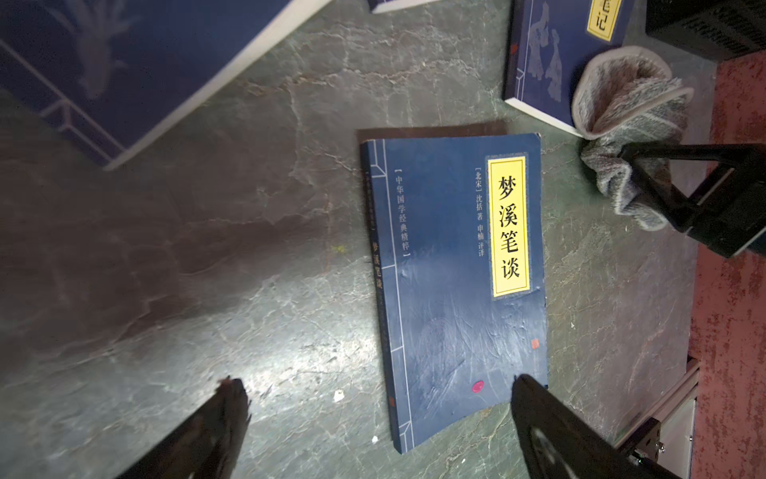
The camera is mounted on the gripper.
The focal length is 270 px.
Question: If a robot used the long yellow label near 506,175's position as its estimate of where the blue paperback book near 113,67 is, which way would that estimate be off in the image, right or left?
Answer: right

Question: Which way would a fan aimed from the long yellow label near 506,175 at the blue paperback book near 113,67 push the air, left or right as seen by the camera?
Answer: left

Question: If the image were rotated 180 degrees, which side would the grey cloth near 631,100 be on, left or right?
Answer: left

